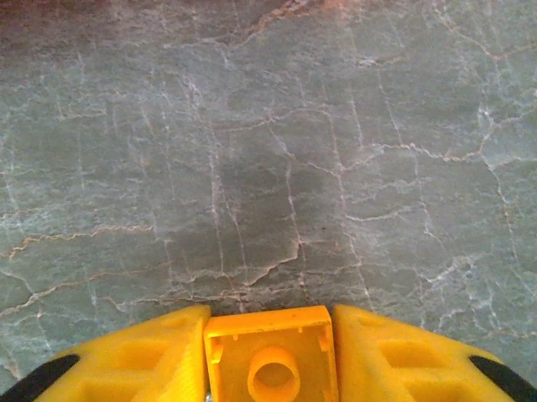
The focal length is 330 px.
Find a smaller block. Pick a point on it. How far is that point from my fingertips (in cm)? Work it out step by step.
Where the fingertips would meet: at (273, 321), depth: about 9.3 cm
Smaller block: at (267, 356), depth: about 8.2 cm
Ahead = object depth - fingertip depth = 8.2 - 9.3 = -1.1 cm
Right of the fingertips: about -0.2 cm
Down from the fingertips: about 0.5 cm
Straight-line distance = sqrt(ahead^2 + right^2 + down^2) = sqrt((-1.1)^2 + (-0.2)^2 + 0.5^2) = 1.2 cm
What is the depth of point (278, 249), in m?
0.093
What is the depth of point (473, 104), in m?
0.092
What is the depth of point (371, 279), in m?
0.094
